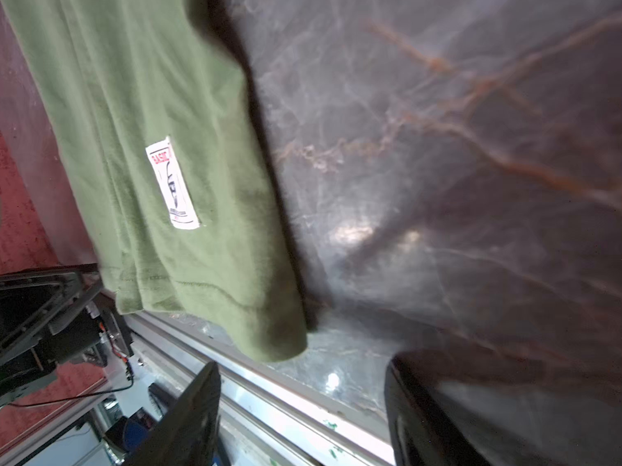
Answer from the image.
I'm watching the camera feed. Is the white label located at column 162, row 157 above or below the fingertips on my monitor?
above
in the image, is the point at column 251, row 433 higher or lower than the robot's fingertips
lower
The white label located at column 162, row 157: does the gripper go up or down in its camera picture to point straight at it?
up
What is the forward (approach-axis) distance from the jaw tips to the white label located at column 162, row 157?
66 mm
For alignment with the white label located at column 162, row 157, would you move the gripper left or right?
left
